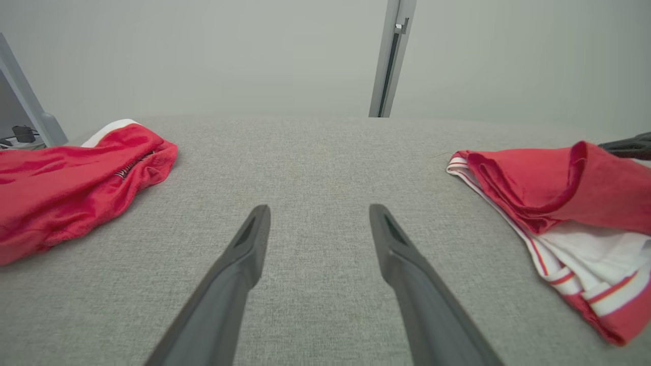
The garment at (538, 188) closer than 400 millimeters to the lens? True or false? true
Okay, the surface at (69, 301) versus the surface at (203, 20): which one's closer to the camera? the surface at (69, 301)
How far is the surface at (246, 337) from where the picture was taken? 145 millimeters
I want to know how far the garment at (538, 188) is from the surface at (84, 115). 1050 millimeters
Relative to the camera, is the surface at (534, 181) nearer than the surface at (136, 262)? True or false? false
How far is the surface at (84, 115) from me, looking through this camera? 698 millimeters
